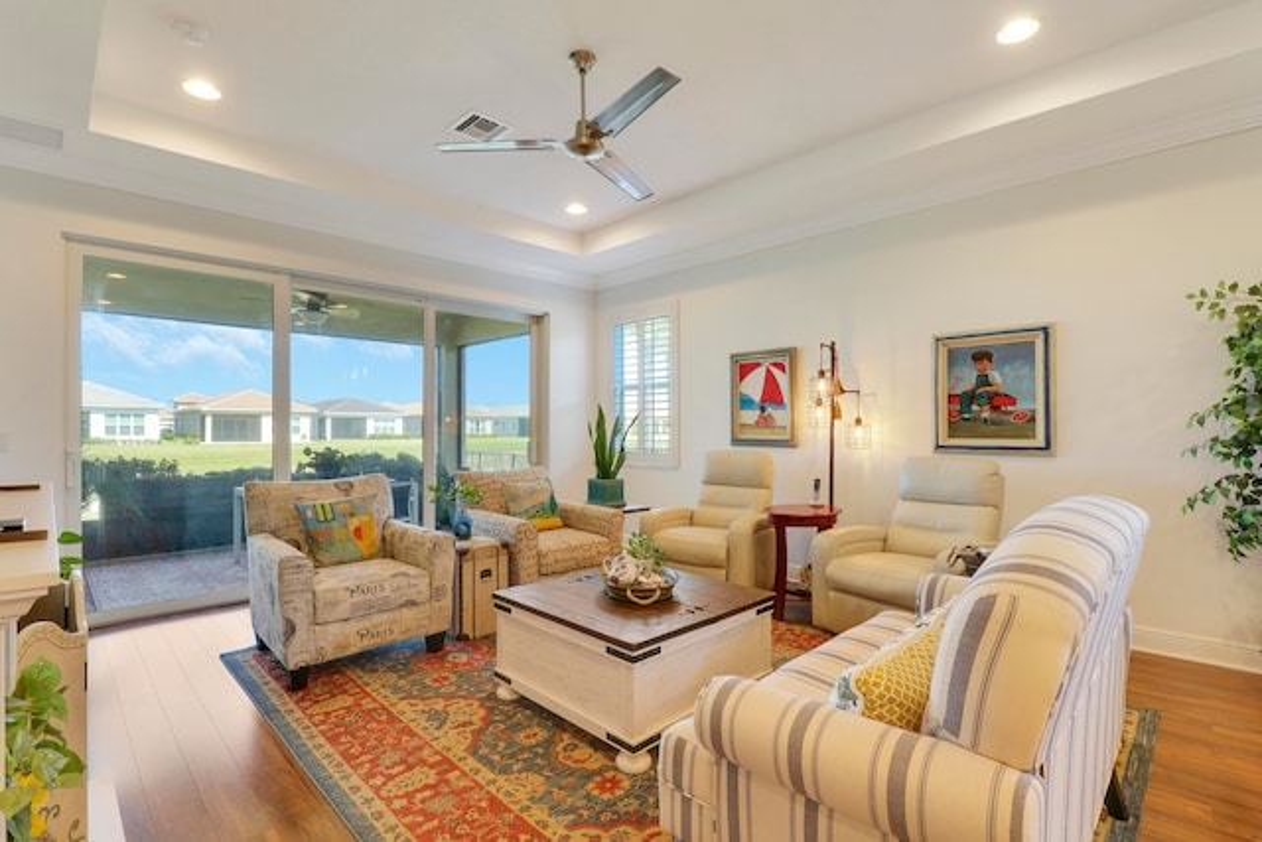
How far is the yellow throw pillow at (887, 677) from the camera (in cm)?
124.4
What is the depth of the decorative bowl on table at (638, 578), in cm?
261.9
